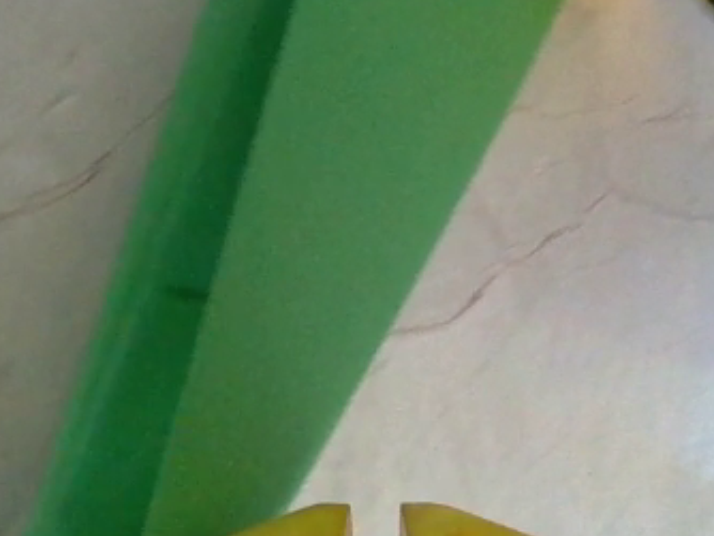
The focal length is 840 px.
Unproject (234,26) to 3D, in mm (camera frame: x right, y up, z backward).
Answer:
(-13, 26, -89)

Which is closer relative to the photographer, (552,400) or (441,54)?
(441,54)

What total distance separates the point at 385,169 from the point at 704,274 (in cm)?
13.9

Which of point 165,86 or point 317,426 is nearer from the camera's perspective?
point 165,86

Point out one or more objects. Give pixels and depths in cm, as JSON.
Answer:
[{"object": "paper plane", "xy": [381, 82], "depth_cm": 10.2}]

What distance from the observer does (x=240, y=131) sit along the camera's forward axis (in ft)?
0.301

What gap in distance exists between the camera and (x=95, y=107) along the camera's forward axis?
0.082 metres

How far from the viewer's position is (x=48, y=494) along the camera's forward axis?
3.52 inches

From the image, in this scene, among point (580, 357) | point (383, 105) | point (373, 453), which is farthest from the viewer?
point (580, 357)

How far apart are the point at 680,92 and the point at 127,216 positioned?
133 millimetres

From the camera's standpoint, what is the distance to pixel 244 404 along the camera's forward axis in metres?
0.097

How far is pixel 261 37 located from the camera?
91 millimetres

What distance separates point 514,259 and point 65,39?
0.291ft

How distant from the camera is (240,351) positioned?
94mm

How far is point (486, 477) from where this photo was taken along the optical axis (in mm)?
157

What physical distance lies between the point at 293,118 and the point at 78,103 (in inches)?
0.92

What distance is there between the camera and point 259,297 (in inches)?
3.74

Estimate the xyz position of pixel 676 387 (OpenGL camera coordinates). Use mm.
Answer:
(84, -31, -220)
